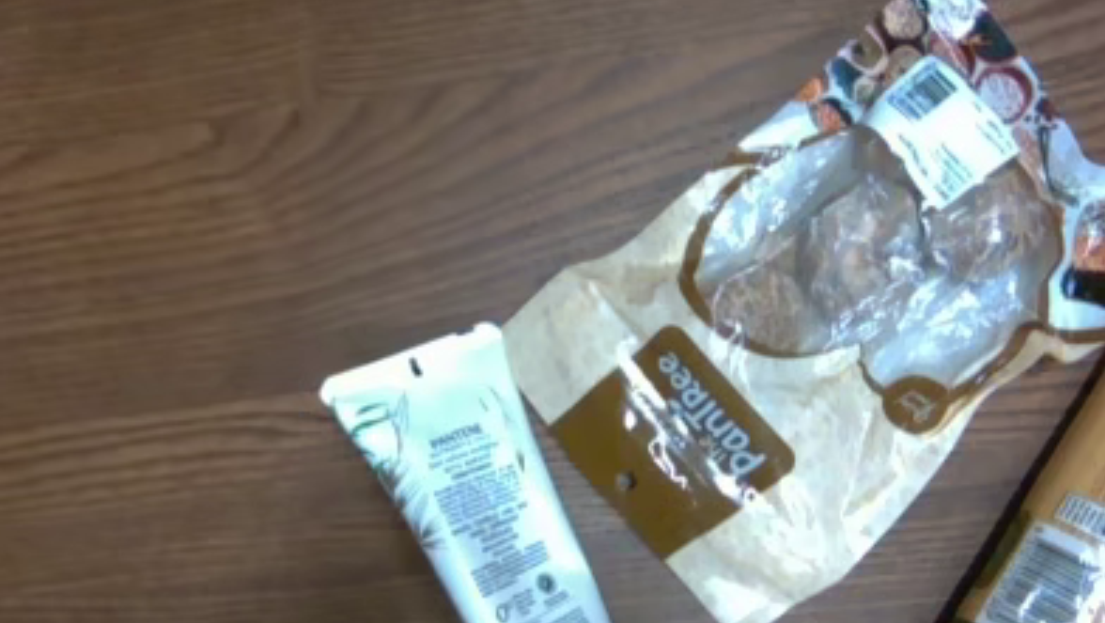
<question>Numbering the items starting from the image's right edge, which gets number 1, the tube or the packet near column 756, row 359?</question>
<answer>the packet</answer>
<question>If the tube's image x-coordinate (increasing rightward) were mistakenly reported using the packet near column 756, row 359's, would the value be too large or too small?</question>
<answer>too large</answer>
